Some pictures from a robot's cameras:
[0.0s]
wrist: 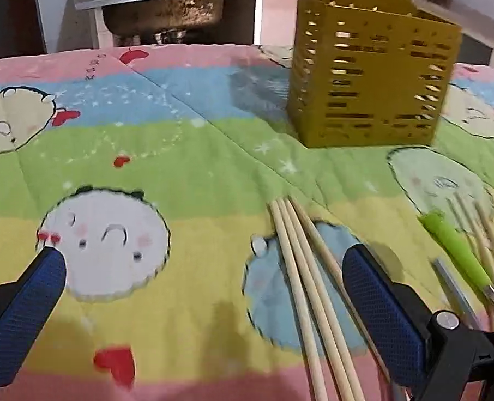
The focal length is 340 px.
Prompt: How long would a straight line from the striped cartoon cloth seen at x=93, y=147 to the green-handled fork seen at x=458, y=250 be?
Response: approx 0.315 m

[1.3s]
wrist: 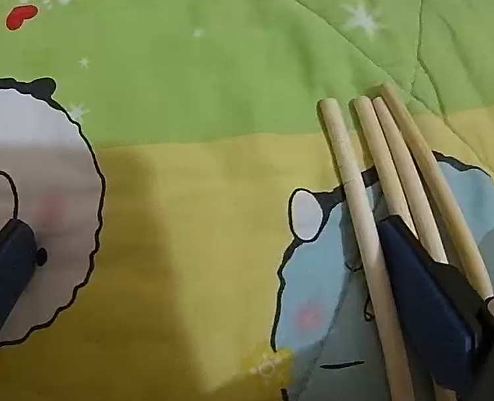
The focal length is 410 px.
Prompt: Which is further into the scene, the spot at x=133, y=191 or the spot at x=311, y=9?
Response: That's the spot at x=311, y=9.

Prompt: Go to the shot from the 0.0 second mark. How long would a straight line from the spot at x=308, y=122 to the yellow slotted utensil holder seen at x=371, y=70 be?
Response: 0.074 m

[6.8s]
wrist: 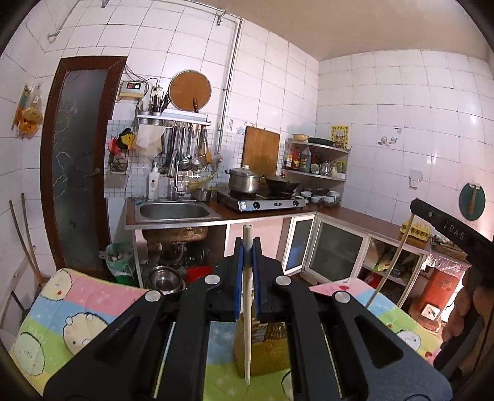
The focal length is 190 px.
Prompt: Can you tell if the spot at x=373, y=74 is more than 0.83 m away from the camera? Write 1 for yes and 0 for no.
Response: 1

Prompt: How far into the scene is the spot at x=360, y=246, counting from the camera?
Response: It's about 1.309 m away.

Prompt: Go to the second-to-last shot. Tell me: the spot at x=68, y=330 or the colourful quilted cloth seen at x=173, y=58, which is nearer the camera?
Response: The spot at x=68, y=330 is closer.

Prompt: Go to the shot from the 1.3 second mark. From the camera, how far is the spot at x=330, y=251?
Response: Looks like 0.112 m.

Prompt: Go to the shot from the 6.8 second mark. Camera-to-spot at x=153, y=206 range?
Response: It's 1.201 m away.

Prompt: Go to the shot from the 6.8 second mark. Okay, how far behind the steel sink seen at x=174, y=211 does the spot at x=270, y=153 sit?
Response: The spot at x=270, y=153 sits 0.787 m further back.

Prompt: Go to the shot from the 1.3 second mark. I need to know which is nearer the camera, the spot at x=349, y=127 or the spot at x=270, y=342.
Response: The spot at x=270, y=342 is closest.

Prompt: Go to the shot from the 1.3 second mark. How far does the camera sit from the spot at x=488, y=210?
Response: Roughly 0.118 m from the viewpoint.

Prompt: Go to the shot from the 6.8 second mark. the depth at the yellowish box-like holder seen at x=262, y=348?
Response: Maybe 0.224 m.

